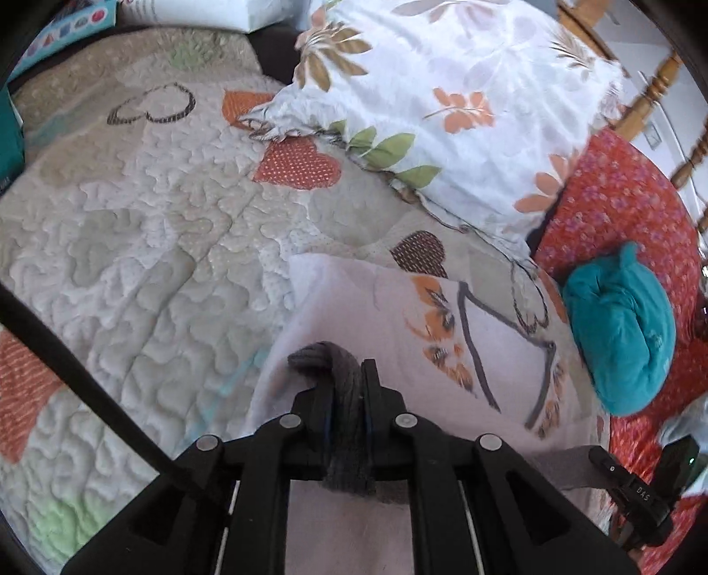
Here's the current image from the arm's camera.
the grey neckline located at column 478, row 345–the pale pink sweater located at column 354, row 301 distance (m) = 0.14
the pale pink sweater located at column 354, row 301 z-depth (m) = 0.19
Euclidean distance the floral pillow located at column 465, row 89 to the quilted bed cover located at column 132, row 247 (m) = 0.36
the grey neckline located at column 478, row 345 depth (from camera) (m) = 0.24
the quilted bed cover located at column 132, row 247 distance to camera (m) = 0.14
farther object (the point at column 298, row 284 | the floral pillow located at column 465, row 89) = floral pillow located at column 465, row 89
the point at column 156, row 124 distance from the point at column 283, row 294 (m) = 0.24
